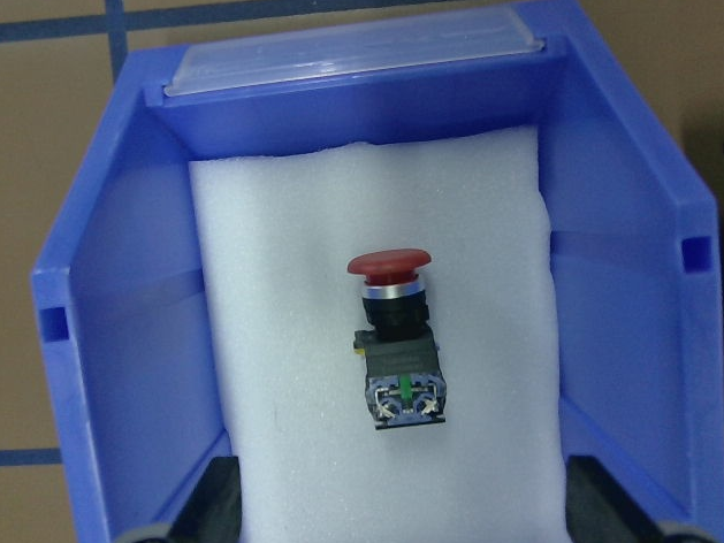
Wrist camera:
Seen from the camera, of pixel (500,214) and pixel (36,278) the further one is pixel (500,214).
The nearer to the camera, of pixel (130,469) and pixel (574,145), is pixel (130,469).
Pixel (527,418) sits 267 millimeters from the camera.
